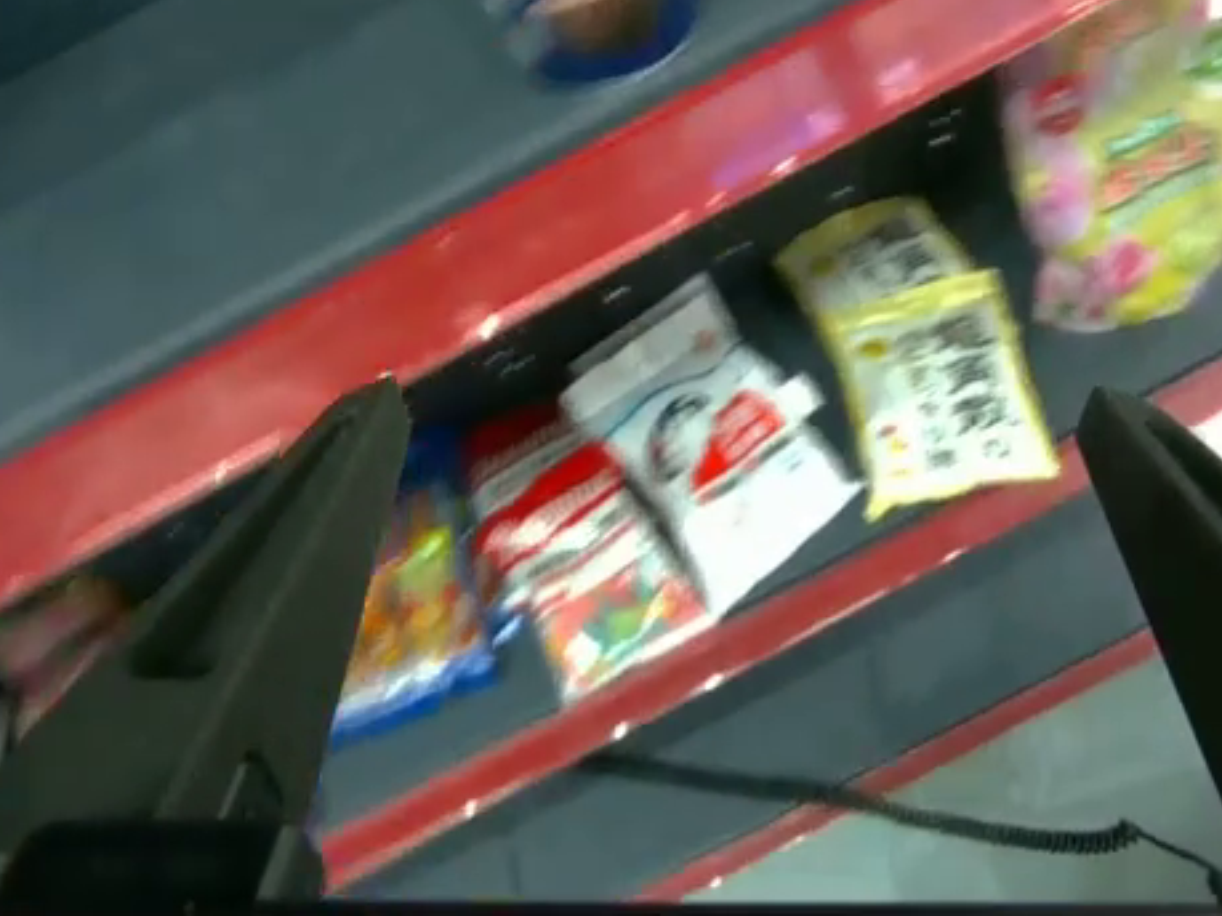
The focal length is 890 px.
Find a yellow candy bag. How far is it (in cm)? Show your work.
Pixel: (906, 307)
Endpoints: (842, 381), (1013, 321)
Span in the image = √((1013 − 842)² + (381 − 321)²) = 181 px
Real span ≈ 13.7 cm
Distance = focal length × real span / span in the image = 890 × 13.7 / 181 = 67.4 cm
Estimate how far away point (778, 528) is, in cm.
64.7
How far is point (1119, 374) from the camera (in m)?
0.659
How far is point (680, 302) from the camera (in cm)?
76.2
